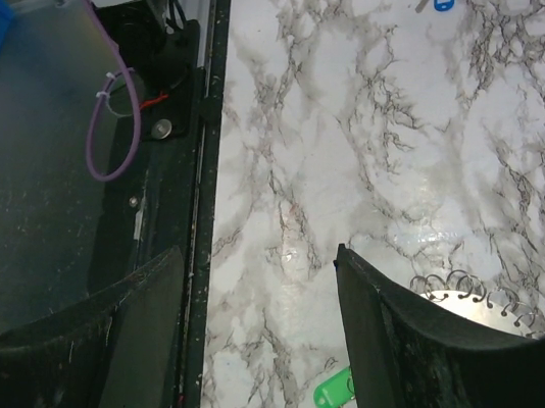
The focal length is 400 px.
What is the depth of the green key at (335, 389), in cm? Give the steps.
Actual span: about 2.3 cm
Opposite edges: (327, 380), (346, 402)
Apparent span = sqrt((346 - 327)^2 + (402 - 380)^2) = 29 px
Depth = focal length * actual span / apparent span = 400 * 2.3 / 29 = 31.7 cm
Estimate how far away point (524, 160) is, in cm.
36.8
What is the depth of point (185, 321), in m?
0.410
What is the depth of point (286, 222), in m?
0.416
